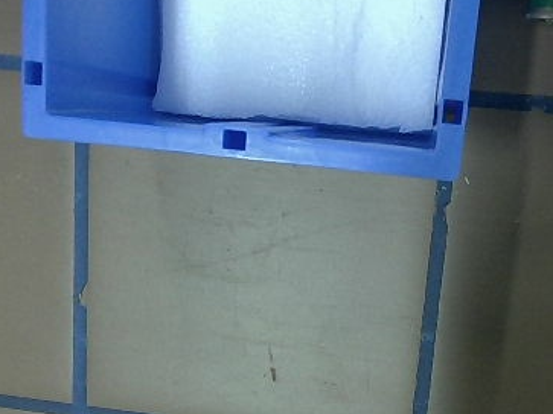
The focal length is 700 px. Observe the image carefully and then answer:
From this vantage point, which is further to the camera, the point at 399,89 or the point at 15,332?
the point at 15,332

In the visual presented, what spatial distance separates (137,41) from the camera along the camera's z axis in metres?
0.42

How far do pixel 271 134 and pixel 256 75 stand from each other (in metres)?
0.12

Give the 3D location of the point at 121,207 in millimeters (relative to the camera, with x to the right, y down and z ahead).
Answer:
(-102, 1, 482)

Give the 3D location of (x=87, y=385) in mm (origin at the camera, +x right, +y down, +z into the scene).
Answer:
(-132, 126, 503)

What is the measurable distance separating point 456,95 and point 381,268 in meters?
0.17

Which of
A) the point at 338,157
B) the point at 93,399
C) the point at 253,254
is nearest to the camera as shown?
the point at 338,157

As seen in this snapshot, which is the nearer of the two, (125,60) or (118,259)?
(125,60)

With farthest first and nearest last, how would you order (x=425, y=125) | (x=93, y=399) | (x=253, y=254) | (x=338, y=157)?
(x=93, y=399)
(x=253, y=254)
(x=425, y=125)
(x=338, y=157)

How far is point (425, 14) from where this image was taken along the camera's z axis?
40.6 centimetres

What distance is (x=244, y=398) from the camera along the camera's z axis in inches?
18.91

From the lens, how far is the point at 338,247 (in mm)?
454

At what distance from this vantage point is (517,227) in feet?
1.41

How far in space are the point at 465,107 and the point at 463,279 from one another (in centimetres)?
17.1

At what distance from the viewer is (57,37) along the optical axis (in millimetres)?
349

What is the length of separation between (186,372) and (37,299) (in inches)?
4.50

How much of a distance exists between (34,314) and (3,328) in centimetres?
2.6

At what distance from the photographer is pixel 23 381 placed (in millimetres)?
513

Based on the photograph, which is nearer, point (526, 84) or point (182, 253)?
point (526, 84)

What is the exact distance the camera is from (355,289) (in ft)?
1.49

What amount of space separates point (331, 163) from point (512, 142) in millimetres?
166

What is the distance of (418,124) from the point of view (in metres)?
0.41

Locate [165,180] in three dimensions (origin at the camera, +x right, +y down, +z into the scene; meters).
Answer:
(-0.072, -0.017, 0.473)
